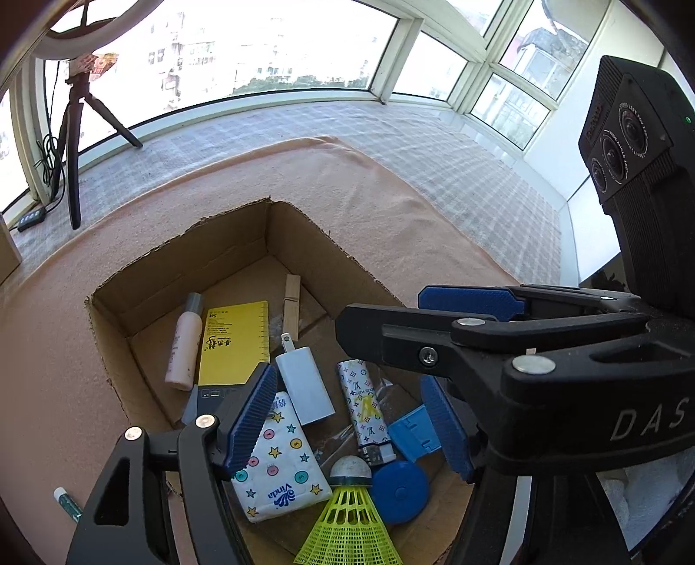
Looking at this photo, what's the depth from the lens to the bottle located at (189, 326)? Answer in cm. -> around 16.1 centimeters
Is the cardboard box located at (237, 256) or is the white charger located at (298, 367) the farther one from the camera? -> the cardboard box
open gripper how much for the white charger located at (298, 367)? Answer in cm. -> around 2.3 centimeters
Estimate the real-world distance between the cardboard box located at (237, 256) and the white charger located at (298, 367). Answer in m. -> around 0.112 meters
